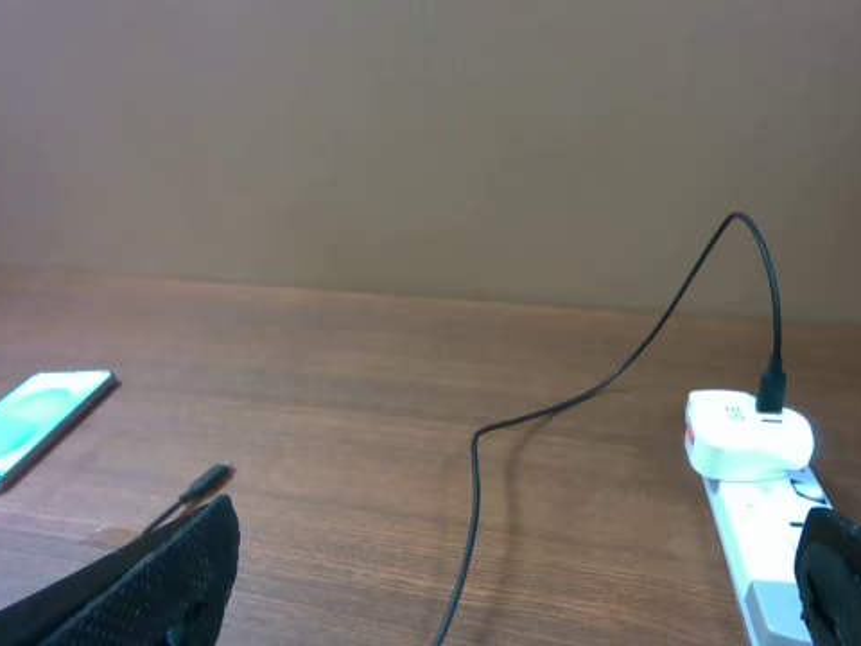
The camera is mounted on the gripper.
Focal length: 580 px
I'm aiming for the white adapter near (748, 445): left or right from here? right
How much further along its pointing direction must the tool tip go to reach the level of the white adapter near (748, 445) (mm)? Digits only. 200
